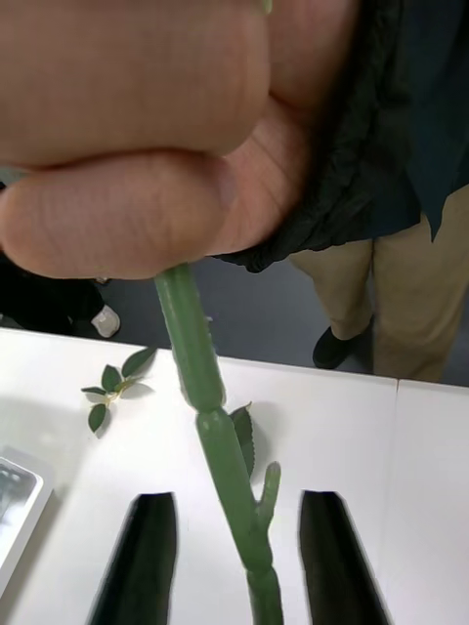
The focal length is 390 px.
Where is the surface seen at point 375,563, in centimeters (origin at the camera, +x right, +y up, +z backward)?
(14.4, -24.7, -37.4)

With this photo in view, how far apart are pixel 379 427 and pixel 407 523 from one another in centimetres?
10.1

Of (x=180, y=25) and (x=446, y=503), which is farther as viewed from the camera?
(x=446, y=503)

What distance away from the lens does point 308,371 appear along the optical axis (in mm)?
517

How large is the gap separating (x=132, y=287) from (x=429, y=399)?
1588mm

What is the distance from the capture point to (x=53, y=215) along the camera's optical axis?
0.204 feet

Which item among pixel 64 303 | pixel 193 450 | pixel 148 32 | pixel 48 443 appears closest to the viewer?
pixel 148 32

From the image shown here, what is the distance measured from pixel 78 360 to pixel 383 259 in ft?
1.813

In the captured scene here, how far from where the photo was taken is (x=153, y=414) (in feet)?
1.832

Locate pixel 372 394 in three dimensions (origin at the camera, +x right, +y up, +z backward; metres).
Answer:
(0.175, -0.098, -0.469)

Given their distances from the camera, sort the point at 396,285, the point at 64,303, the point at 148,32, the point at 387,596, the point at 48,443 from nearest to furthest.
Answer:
the point at 148,32, the point at 387,596, the point at 48,443, the point at 396,285, the point at 64,303

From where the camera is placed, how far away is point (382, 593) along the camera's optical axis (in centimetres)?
36.0

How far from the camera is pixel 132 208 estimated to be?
2.43 inches

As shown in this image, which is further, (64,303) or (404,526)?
(64,303)

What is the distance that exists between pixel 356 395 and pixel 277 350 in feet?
3.004

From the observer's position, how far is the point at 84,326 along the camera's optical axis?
167.2cm

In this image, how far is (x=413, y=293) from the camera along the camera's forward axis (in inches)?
26.04

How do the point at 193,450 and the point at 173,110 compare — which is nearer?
the point at 173,110

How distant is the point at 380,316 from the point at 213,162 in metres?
0.789

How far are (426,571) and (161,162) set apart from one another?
0.446 m

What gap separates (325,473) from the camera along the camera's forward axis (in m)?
0.437

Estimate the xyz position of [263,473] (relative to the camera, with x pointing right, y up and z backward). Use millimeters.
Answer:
(41, -191, -459)

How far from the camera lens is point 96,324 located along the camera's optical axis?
1.586m
